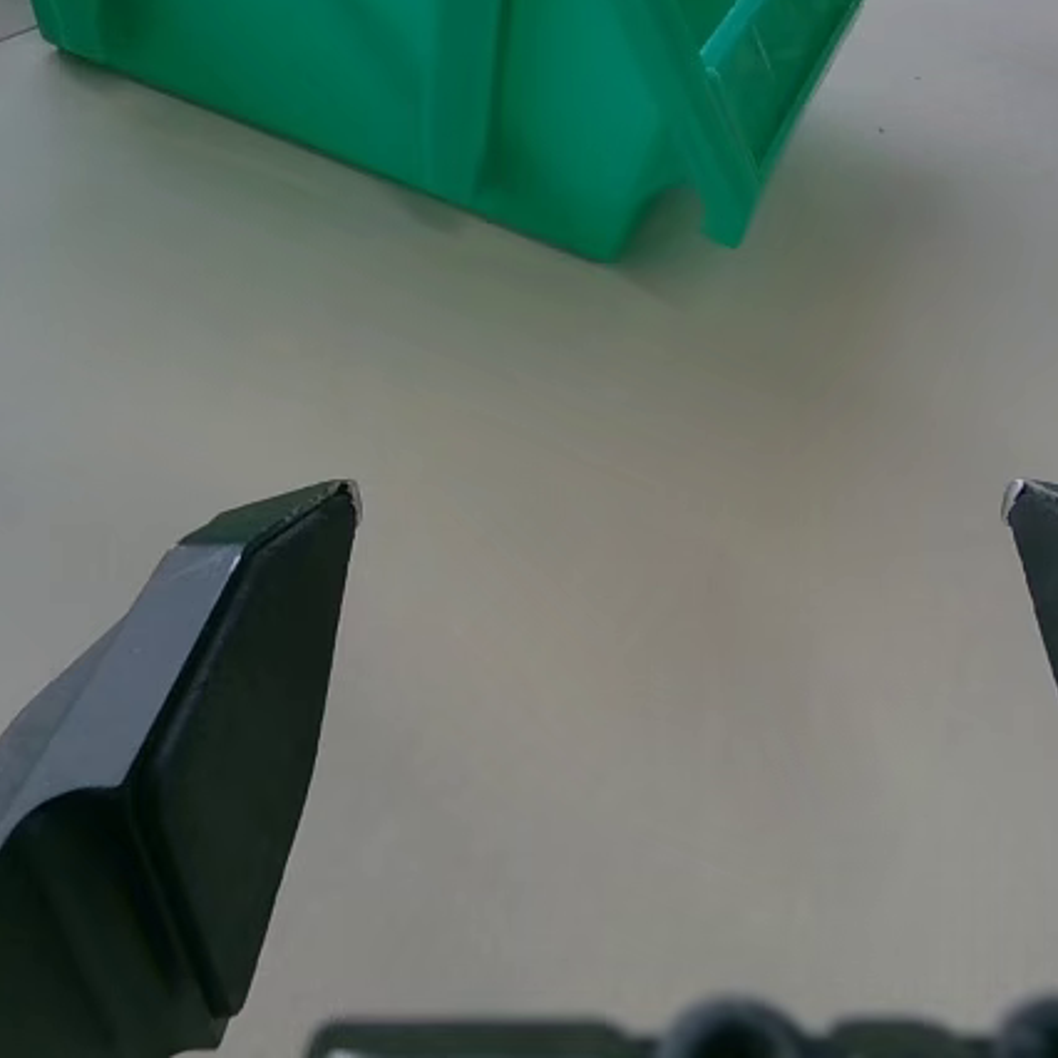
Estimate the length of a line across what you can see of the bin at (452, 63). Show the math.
Physical size ≈ 16.6 cm
Opposite edges: (90, 63), (830, 63)
Size in pixels = 830 − 90 = 740 px
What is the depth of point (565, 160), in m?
0.187
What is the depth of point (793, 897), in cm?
12.7
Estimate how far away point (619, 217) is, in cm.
19.2
